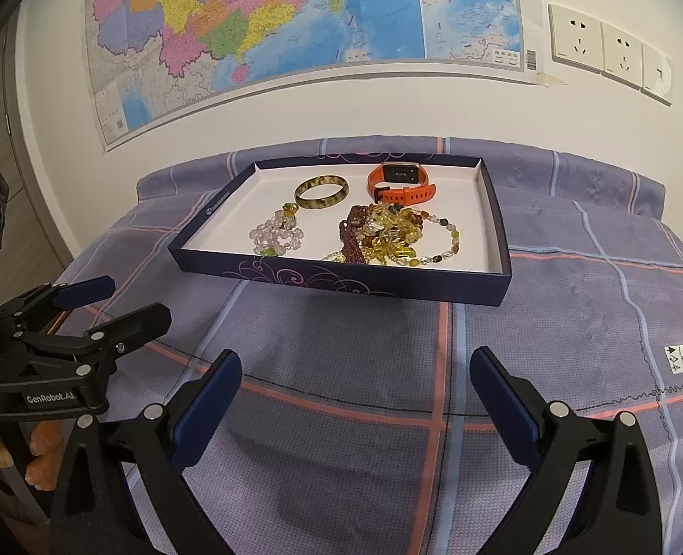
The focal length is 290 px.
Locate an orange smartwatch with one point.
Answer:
(401,183)

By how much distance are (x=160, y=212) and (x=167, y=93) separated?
0.814 feet

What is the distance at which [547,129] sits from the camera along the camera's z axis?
0.28 m

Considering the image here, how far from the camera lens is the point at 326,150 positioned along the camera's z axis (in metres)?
0.38

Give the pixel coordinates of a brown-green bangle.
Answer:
(321, 192)

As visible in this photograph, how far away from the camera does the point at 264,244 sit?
26.4cm

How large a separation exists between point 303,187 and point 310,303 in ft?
0.57

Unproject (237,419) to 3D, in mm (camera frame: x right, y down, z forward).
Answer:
(-62, 83, 144)

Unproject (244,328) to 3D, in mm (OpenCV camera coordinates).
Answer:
(-72, 38, 198)

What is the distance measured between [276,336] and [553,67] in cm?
45.1

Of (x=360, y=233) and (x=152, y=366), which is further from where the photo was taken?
(x=360, y=233)

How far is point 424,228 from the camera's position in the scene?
0.24 metres

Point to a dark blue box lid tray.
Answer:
(491, 204)

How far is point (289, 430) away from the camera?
0.14 metres

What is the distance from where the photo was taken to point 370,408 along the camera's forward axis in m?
0.14

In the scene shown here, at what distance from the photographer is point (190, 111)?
0.40m

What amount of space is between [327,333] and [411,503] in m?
0.12

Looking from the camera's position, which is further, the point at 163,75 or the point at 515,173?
the point at 163,75

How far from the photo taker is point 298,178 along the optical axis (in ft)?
1.16

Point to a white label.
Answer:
[681, 358]

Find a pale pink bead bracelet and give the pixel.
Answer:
[276,236]

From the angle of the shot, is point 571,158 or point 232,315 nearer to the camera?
point 232,315
